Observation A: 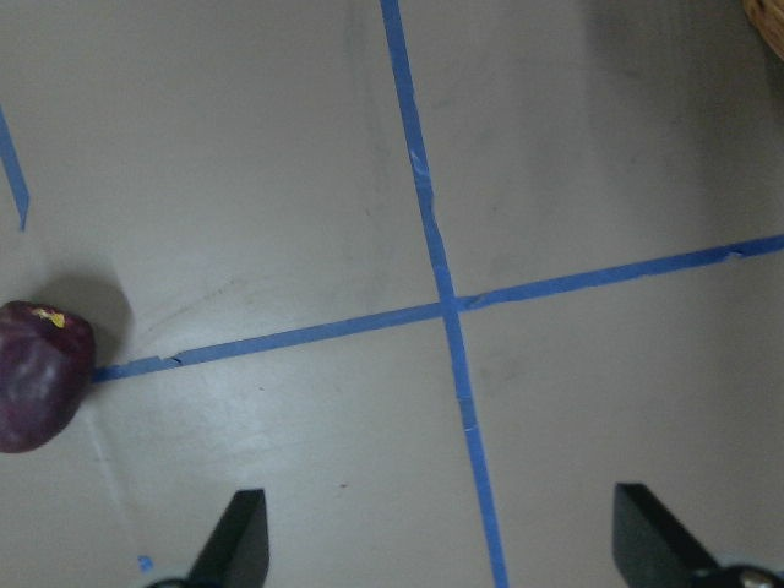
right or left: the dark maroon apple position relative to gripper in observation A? left
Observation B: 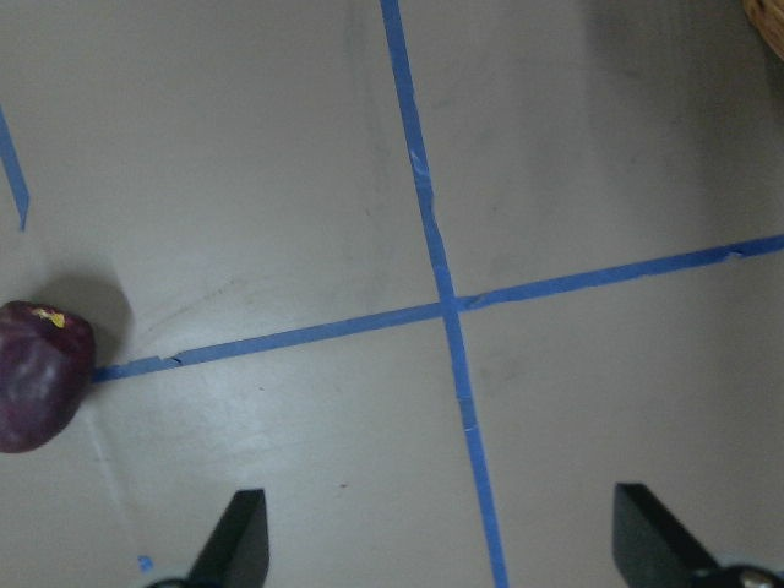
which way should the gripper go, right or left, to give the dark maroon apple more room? right
